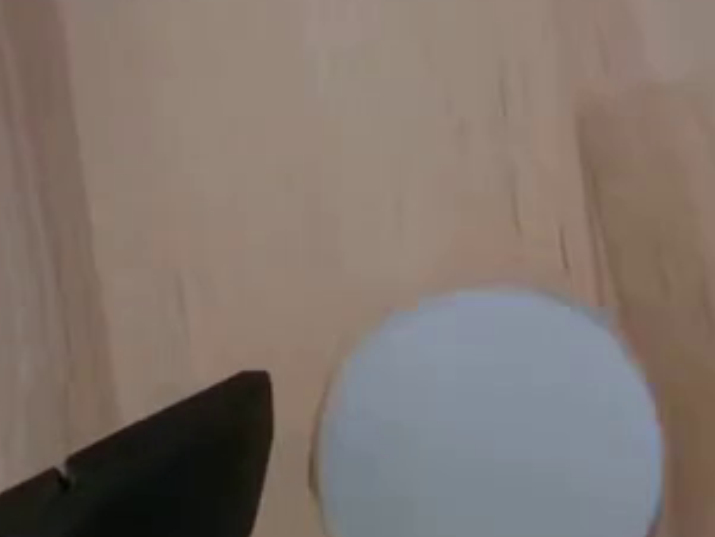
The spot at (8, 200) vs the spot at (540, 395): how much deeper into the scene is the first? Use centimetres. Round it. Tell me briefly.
About 9 centimetres further away.
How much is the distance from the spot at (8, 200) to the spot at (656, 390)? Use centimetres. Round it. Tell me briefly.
Straight line: 15 centimetres.
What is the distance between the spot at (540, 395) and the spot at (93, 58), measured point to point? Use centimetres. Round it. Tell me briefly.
approx 14 centimetres
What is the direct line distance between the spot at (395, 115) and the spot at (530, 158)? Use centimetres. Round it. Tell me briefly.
3 centimetres
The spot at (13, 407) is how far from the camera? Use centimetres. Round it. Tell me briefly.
Maybe 18 centimetres.
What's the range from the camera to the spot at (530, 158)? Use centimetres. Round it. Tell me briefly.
Depth: 16 centimetres.
